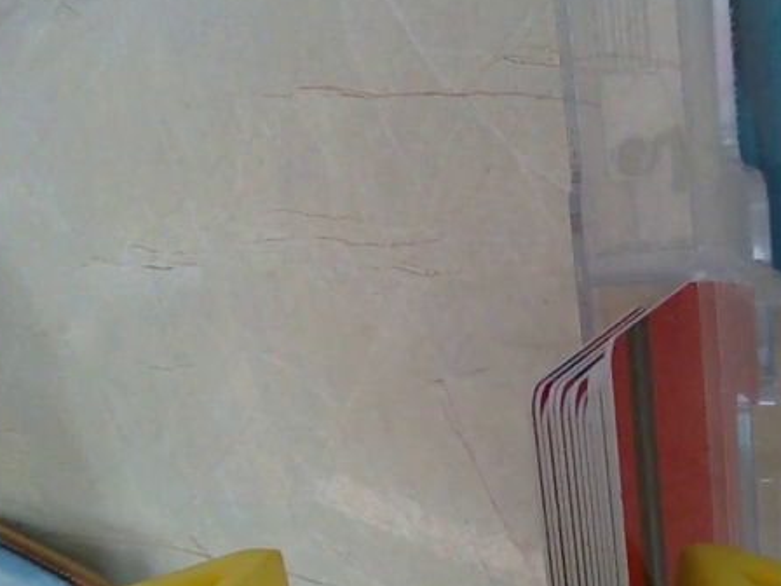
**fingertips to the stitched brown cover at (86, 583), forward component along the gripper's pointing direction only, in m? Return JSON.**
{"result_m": 0.071}

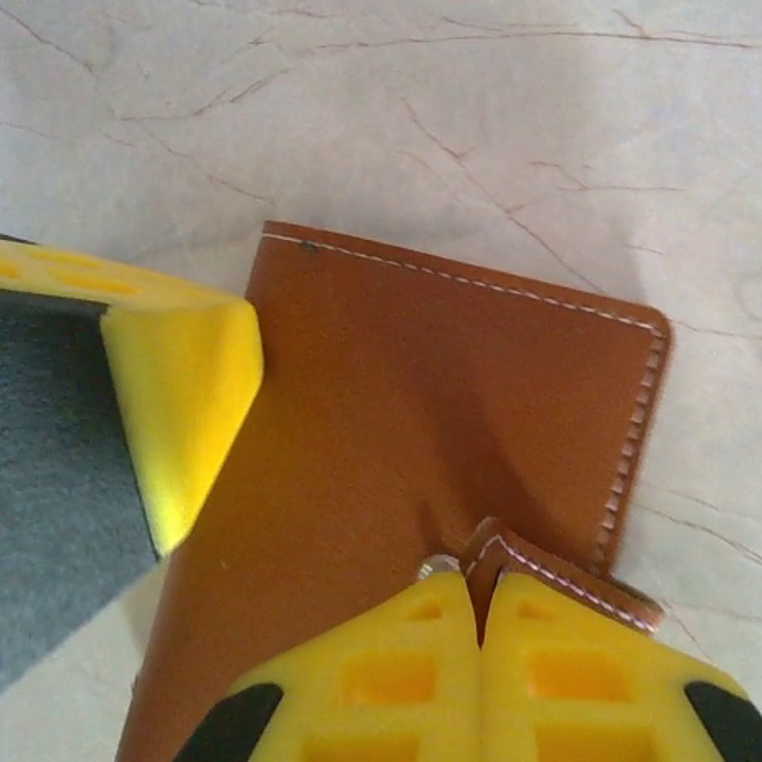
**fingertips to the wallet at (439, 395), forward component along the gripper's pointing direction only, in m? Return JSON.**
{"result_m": 0.029}

